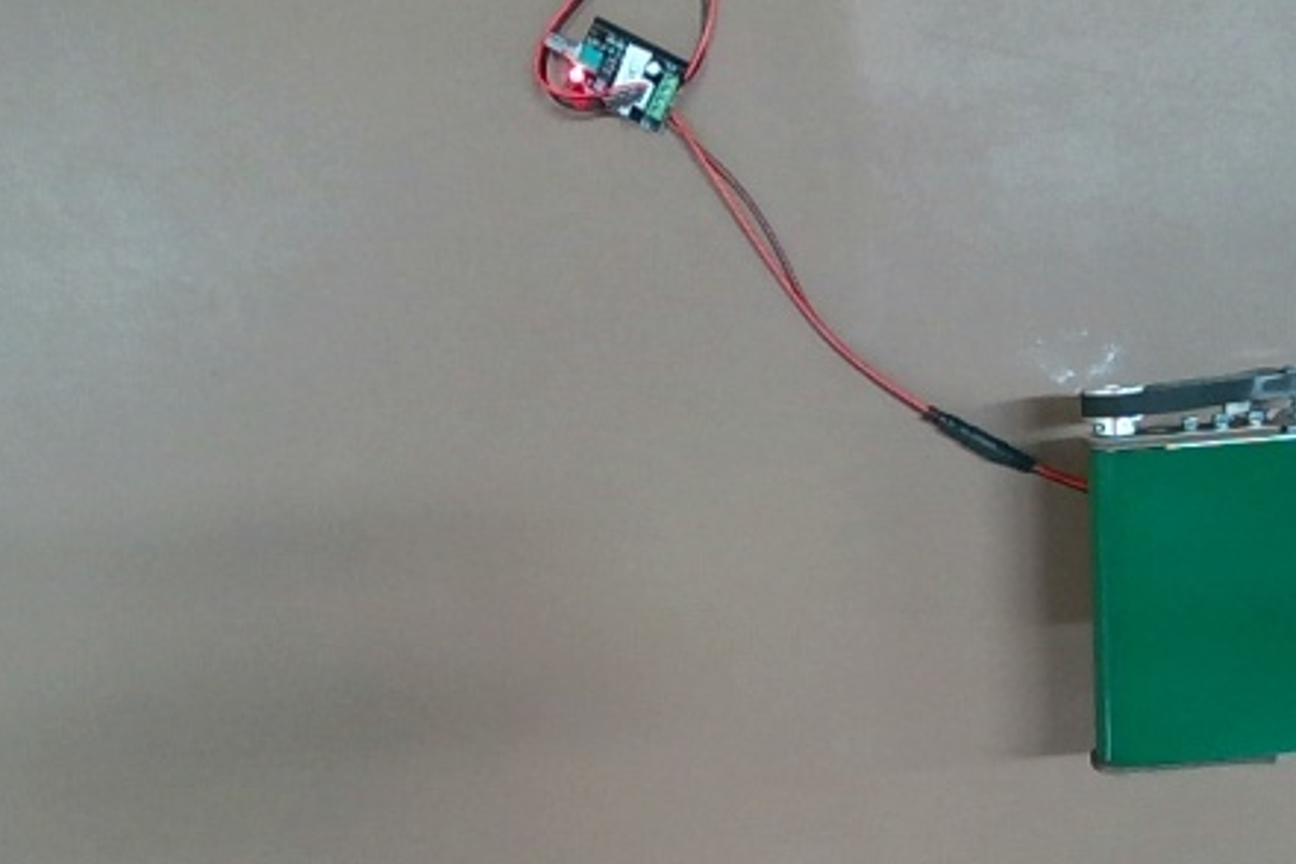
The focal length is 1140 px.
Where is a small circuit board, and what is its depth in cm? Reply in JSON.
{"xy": [633, 72], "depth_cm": 52.8}
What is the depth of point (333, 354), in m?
0.567
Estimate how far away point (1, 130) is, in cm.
55.0
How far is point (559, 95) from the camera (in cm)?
53.3
